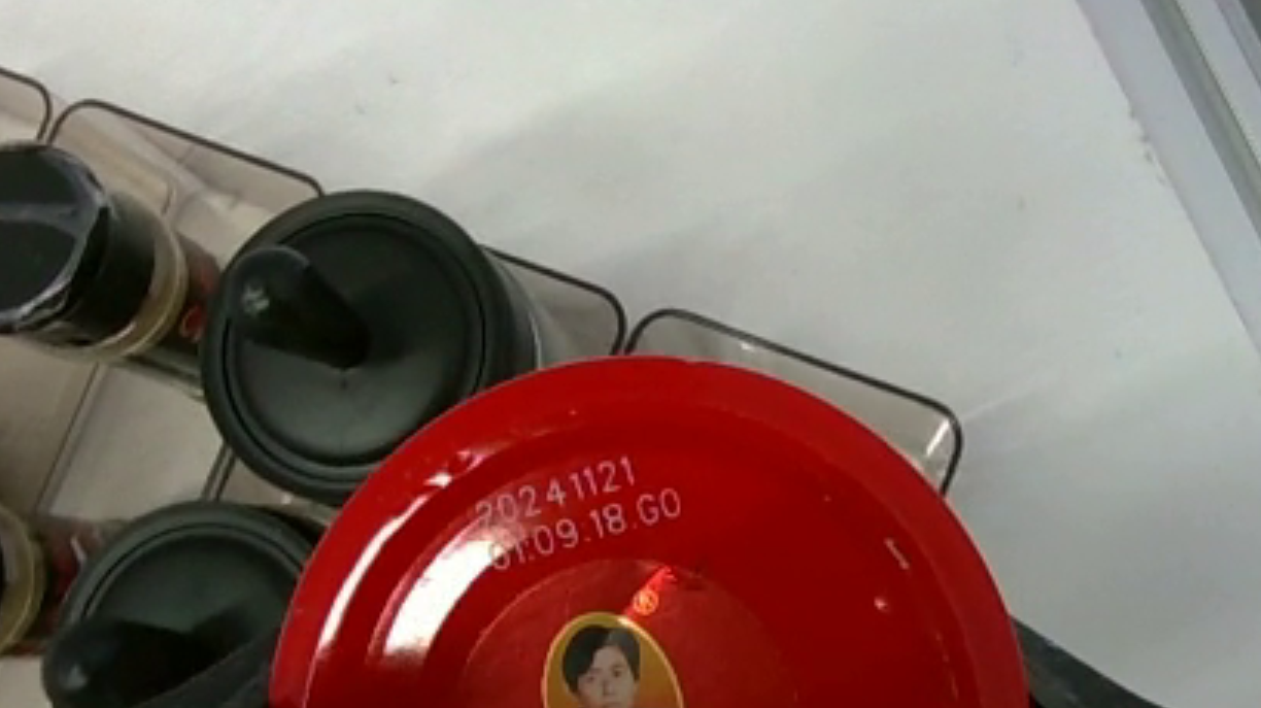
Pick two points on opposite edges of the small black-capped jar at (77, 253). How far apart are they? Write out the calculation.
Real size ≈ 3.7 cm
Edges: (51, 347), (98, 181)
Apparent size = √((98 − 51)² + (347 − 181)²) = 173 px
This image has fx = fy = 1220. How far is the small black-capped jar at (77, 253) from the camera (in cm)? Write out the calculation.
Distance from the camera = focal length × real size ÷ apparent size = 1220 × 3.7 ÷ 173 = 26.1 cm
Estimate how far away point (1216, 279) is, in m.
0.32
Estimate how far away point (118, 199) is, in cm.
25.6
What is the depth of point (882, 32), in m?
0.34
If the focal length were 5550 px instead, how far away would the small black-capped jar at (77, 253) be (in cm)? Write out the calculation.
Distance from the camera = focal length × real size ÷ apparent size = 5550 × 3.7 ÷ 173 = 118.7 cm
